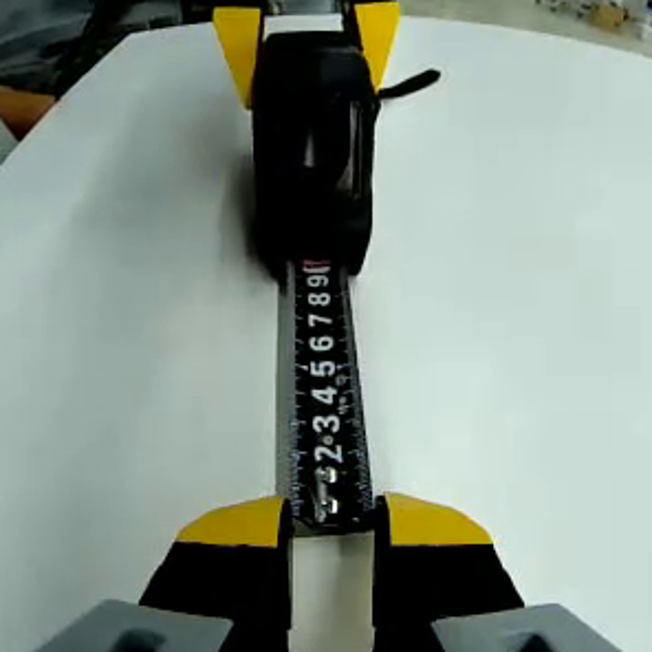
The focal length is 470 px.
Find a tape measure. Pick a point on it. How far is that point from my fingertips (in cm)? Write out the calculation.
Where the fingertips would meet: at (351, 483), depth ≈ 12.5 cm
Tape measure: at (327, 446), depth ≈ 12.9 cm
Ahead = object depth - fingertip depth = 12.9 - 12.5 = 0.4 cm
Right of the fingertips ≈ -0.7 cm
Down from the fingertips ≈ -1.1 cm
Total distance = √(ahead² + right² + down²) = √(0.4² + (-0.7)² + (-1.1)²) = 1.4 cm
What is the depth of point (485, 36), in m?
0.460
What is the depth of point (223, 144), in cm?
27.3
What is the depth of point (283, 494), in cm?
12.9
